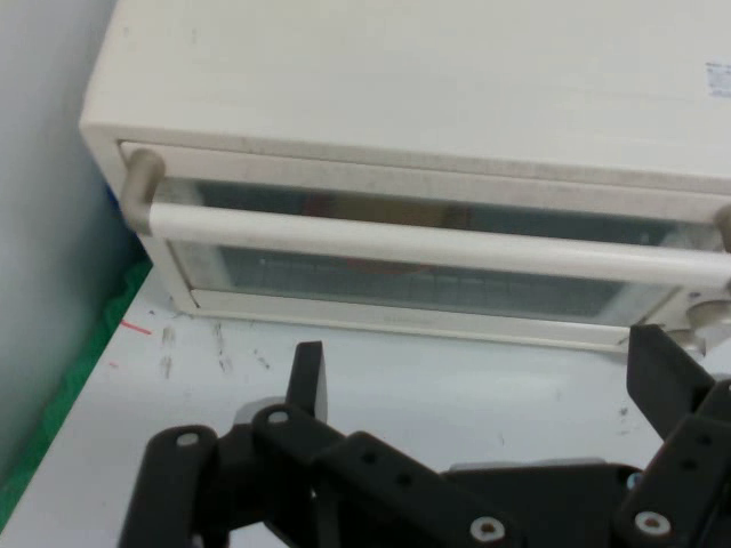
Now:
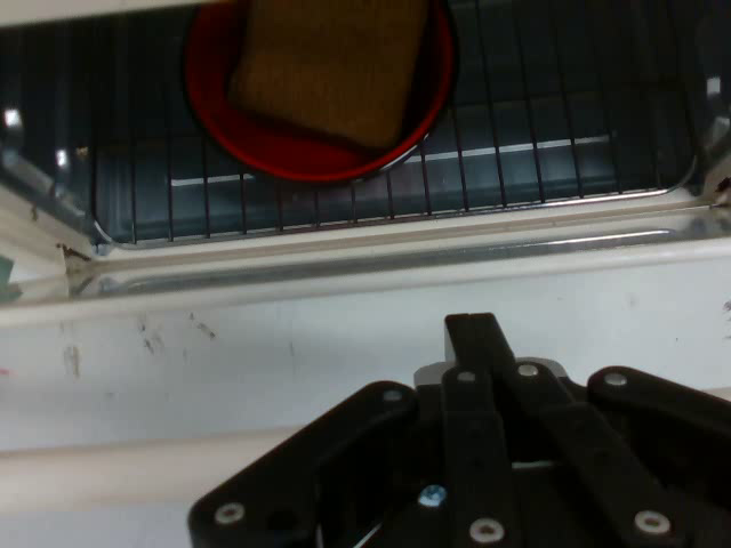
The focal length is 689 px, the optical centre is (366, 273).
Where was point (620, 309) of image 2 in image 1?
[550, 401]
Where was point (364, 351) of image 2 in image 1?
[371, 397]
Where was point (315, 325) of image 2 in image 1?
[340, 373]
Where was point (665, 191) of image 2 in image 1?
[587, 324]
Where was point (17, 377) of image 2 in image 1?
[124, 370]
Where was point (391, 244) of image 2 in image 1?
[405, 324]
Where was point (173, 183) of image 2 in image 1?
[262, 259]
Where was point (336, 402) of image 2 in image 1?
[346, 428]
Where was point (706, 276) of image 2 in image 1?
[610, 390]
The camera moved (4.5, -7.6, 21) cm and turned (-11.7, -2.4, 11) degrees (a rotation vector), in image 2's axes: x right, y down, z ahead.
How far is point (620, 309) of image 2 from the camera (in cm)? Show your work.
Same point in image 1: (550, 401)
Lens distortion: small
Corrected for the turn = (550, 401) rotated by (11.7, 2.4, -11) degrees = (587, 220)
Disparity in y = 220 - 309 = -89 px
Pixels from centre = 220 - 273 = -53 px
Depth = (focal length * move down - pixels from centre * move ahead) / disparity = (689 * (-7.6) - (-53) * 21) / (-89) = (-5236.4 - (-1113)) / (-89) = -4123.4 / (-89) = 46.3 cm
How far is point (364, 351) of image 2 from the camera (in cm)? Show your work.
Same point in image 1: (371, 397)
Lens distortion: small
Corrected for the turn = (371, 397) rotated by (11.7, 2.4, -11) degrees = (409, 250)
Disparity in y = 250 - 351 = -101 px
Pixels from centre = 250 - 273 = -23 px
Depth = (focal length * move down - pixels from centre * move ahead) / disparity = (689 * (-7.6) - (-23) * 21) / (-101) = (-5236.4 - (-483)) / (-101) = -4753.4 / (-101) = 47.1 cm
